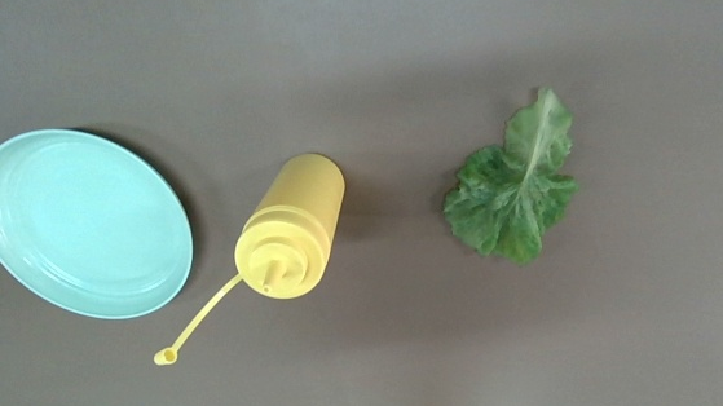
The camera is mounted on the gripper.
**Question:** Set the gripper width for the lettuce leaf at (515, 186): how wide is it in cm?
**Answer:** 10.4 cm.

**Question:** What is the true length of the lettuce leaf at (515, 186), not its size in pixels in cm?
**Answer:** 16.1 cm.

**Question:** Say the depth of the lettuce leaf at (515, 186). Report lengths in cm.
**Answer:** 47.6 cm.

